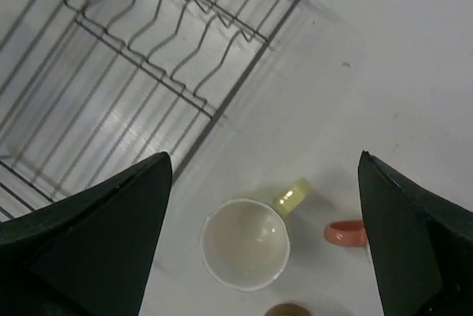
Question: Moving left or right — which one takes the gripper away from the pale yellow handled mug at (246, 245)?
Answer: right

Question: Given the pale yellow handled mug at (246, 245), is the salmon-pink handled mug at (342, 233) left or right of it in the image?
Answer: right

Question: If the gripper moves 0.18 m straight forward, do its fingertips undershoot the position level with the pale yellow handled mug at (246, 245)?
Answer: no

